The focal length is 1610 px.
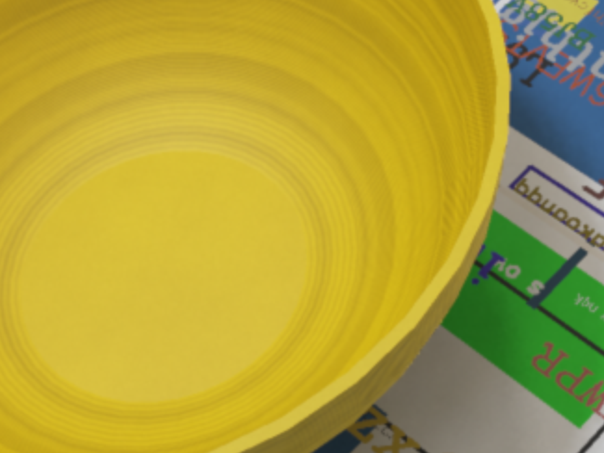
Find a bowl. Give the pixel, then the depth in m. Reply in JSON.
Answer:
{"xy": [110, 169], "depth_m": 0.462}

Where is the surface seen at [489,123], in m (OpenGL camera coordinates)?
(0.044, 0.024, -0.380)

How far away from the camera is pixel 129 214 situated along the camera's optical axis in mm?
452

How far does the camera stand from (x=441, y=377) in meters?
0.414

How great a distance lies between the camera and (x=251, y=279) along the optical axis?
434mm

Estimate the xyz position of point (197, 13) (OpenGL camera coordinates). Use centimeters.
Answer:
(-3.0, 6.1, -46.0)

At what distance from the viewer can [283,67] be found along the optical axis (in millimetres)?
455

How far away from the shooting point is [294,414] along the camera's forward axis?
0.328m

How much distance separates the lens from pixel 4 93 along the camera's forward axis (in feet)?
1.512

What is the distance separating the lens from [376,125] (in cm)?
43.6

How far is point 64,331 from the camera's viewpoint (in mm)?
435
